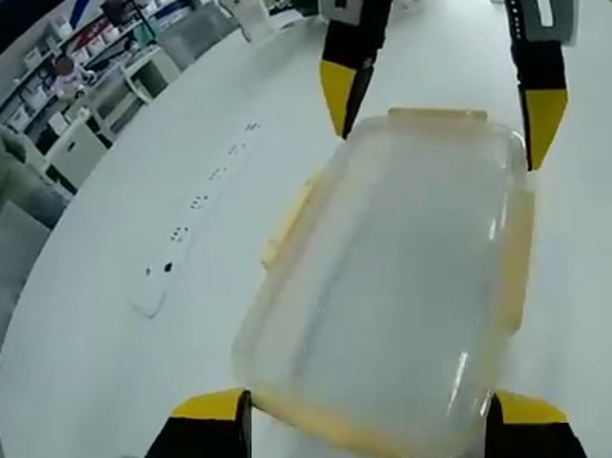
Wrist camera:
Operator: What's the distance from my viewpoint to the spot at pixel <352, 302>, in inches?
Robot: Looks like 6.4 in.
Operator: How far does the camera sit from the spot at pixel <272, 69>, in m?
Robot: It's 0.537 m away.
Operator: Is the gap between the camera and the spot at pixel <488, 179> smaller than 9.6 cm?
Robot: No.
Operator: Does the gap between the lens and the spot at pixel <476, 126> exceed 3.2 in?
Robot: Yes.
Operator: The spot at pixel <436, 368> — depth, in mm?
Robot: About 127 mm from the camera.
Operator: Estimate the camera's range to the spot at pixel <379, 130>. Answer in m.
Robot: That's 0.187 m.
